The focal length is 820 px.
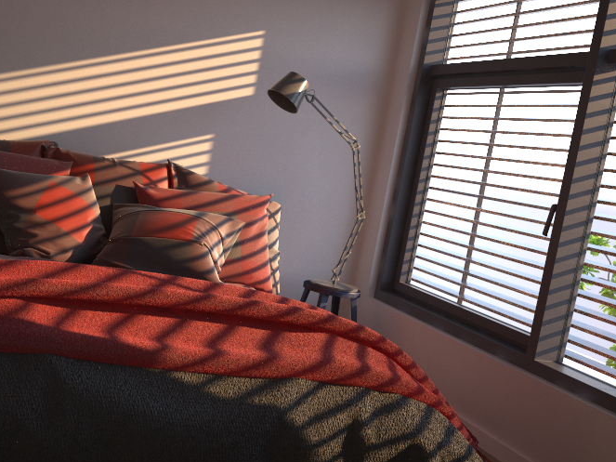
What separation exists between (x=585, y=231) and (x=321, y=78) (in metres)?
1.95

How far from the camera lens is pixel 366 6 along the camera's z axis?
500 centimetres

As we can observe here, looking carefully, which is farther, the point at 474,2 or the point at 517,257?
the point at 474,2

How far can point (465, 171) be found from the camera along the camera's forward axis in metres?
4.60

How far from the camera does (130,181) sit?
13.9 ft

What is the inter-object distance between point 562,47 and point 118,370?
2.69 m

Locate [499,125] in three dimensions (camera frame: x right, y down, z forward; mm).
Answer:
(1003, -556, 4368)

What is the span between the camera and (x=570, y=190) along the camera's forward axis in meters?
3.63

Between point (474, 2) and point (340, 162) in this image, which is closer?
point (474, 2)

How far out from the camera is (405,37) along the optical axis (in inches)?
200

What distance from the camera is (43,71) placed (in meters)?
4.35

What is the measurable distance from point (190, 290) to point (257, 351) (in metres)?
0.48

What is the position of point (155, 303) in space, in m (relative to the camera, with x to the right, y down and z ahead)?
(-0.51, 0.24, 2.71)

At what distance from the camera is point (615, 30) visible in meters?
3.60

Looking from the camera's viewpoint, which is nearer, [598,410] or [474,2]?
[598,410]

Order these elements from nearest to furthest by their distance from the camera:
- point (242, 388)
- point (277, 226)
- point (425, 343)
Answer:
point (242, 388), point (425, 343), point (277, 226)

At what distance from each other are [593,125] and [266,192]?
1989 millimetres

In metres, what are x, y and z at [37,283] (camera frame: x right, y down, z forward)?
(-0.85, 0.17, 2.54)

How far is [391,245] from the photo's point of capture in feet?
16.5

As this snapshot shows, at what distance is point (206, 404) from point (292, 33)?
9.52 ft

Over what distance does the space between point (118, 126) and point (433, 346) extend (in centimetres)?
209

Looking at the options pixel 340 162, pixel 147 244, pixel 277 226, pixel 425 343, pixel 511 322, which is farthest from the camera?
pixel 340 162

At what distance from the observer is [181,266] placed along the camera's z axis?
363 cm
